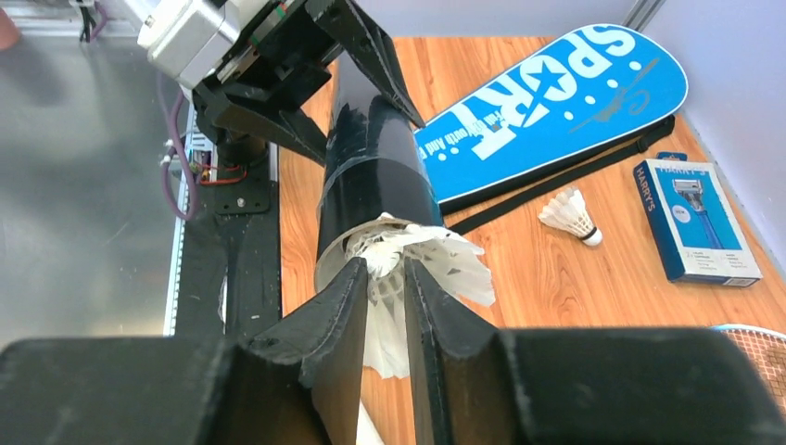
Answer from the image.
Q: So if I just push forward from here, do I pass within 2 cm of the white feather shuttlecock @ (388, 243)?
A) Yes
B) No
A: A) Yes
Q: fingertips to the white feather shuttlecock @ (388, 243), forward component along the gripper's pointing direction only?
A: 0.8 cm
